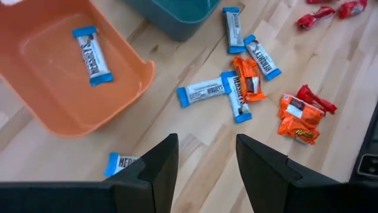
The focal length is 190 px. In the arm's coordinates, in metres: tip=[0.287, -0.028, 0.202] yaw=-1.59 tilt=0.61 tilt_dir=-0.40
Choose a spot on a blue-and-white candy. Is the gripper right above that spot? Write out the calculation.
Blue-and-white candy: pixel (121, 160)
Spot straight below the gripper: (164, 147)
Gap right in the picture ~ -0.065 m
Gap up in the picture ~ -0.020 m
Picture right, in the arm's axes = (cos(yaw), sin(yaw)) = (cos(-1.59), sin(-1.59)) = (-0.019, -1.000)
Picture up, in the arm's axes = (-sin(yaw), cos(yaw)) = (1.000, -0.019)
Move = gap right * picture right + gap up * picture up = -0.065 * (-0.019, -1.000) + (-0.020) * (1.000, -0.019) = (-0.019, 0.065) m
Target = tip + move = (0.287, -0.028) + (-0.019, 0.065) = (0.268, 0.037) m
Distance to move = sqrt((-0.019)**2 + 0.065**2) = 0.068 m
Lined up (within 0.02 m)? 0.068 >= 0.02, so no
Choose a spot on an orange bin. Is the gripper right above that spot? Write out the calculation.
Orange bin: pixel (53, 77)
Spot straight below the gripper: (164, 147)
Gap right in the picture ~ -0.172 m
Gap up in the picture ~ 0.103 m
Picture right, in the arm's axes = (cos(yaw), sin(yaw)) = (cos(-1.59), sin(-1.59)) = (-0.019, -1.000)
Picture up, in the arm's axes = (-sin(yaw), cos(yaw)) = (1.000, -0.019)
Move = gap right * picture right + gap up * picture up = -0.172 * (-0.019, -1.000) + 0.103 * (1.000, -0.019) = (0.106, 0.170) m
Target = tip + move = (0.287, -0.028) + (0.106, 0.170) = (0.393, 0.142) m
Distance to move = sqrt(0.106**2 + 0.170**2) = 0.200 m
Lined up (within 0.02 m)? 0.200 >= 0.02, so no
